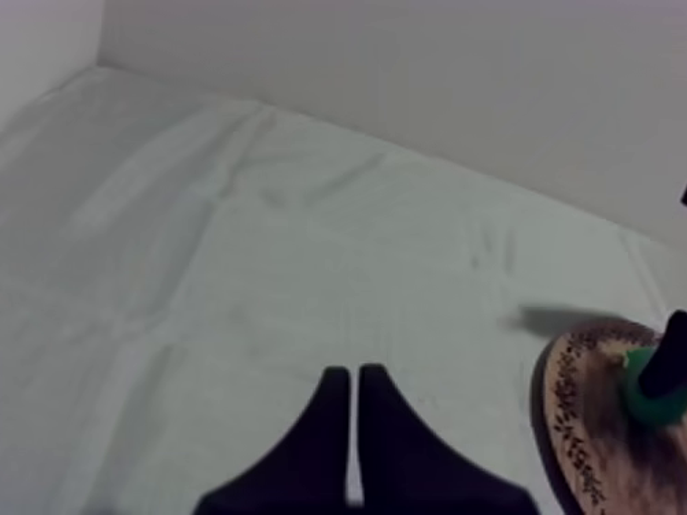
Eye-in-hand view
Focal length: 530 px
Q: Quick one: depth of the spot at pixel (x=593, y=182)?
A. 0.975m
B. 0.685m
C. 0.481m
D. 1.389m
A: B
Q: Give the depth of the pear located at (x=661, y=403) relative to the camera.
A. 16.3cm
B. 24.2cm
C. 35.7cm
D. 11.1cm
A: C
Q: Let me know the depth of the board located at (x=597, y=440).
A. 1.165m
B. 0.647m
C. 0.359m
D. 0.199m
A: C
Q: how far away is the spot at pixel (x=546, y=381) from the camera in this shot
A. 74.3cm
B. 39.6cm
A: B
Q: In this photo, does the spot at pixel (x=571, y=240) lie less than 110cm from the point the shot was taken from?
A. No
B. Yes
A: B
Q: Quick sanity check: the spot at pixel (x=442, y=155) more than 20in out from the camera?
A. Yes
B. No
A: A
